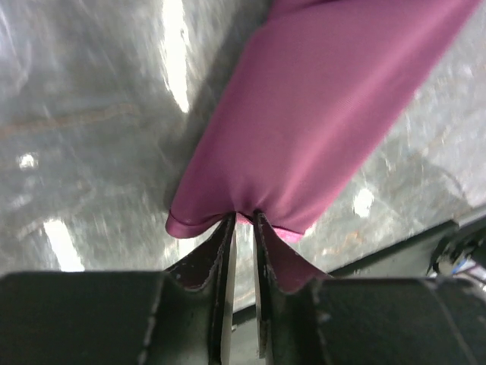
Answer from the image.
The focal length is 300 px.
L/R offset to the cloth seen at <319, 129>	Right: 3.6 centimetres.
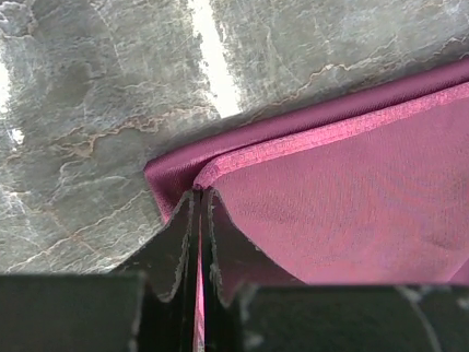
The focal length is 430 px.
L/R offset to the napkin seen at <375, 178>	Right: 7.1 centimetres.
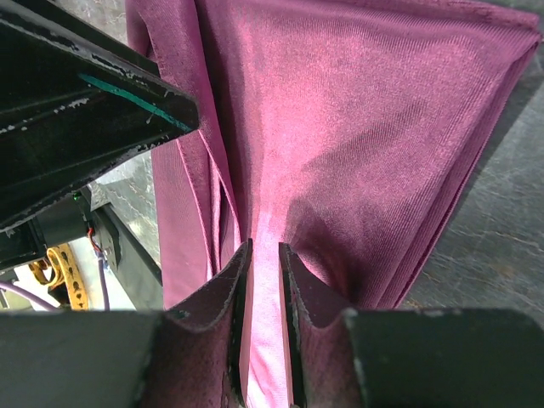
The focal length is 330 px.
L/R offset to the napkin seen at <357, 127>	Right: 3.0 centimetres.
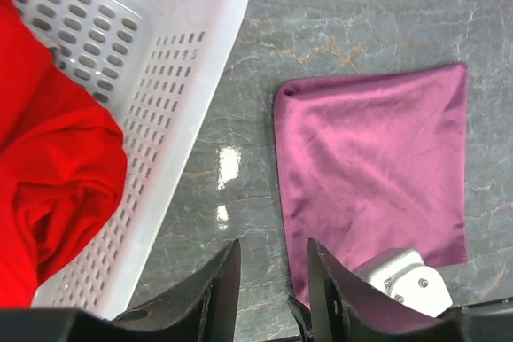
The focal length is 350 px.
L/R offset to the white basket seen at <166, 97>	Left: 6.6 centimetres.
